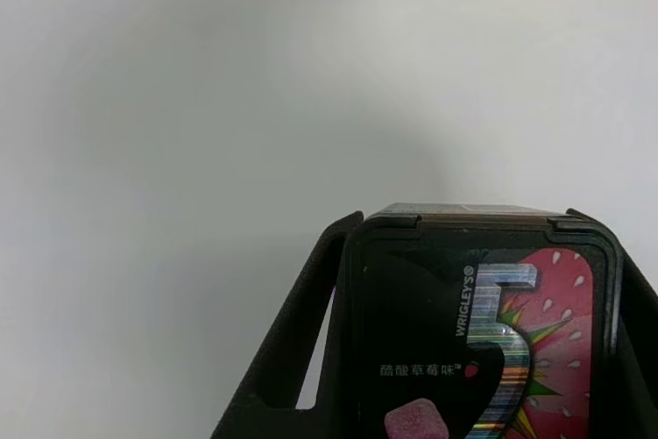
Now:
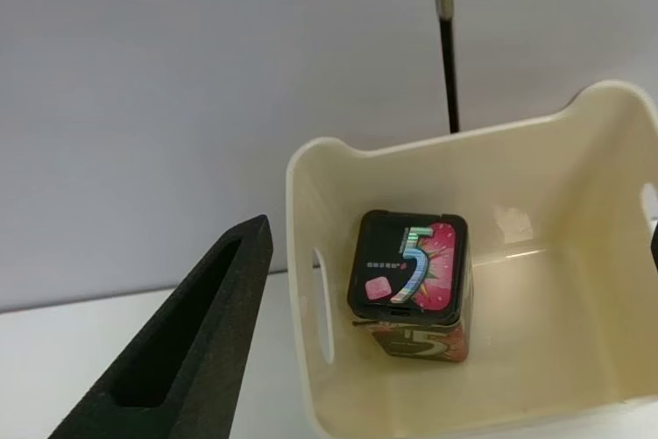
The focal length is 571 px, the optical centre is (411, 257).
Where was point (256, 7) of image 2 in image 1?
out of view
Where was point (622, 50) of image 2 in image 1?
out of view
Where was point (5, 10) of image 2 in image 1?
out of view
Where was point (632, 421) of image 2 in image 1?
out of view
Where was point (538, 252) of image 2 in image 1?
out of view
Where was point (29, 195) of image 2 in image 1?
out of view
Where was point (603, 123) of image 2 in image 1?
out of view
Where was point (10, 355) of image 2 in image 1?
out of view
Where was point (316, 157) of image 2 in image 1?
out of view
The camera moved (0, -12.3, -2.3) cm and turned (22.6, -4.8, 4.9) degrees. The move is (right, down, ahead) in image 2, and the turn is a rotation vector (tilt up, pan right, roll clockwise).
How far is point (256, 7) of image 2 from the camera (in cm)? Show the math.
In image 1: out of view, so can't triangulate
Estimated depth ≈ 15.7 cm
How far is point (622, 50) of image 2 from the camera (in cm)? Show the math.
In image 1: out of view, so can't triangulate
Estimated depth ≈ 18.2 cm
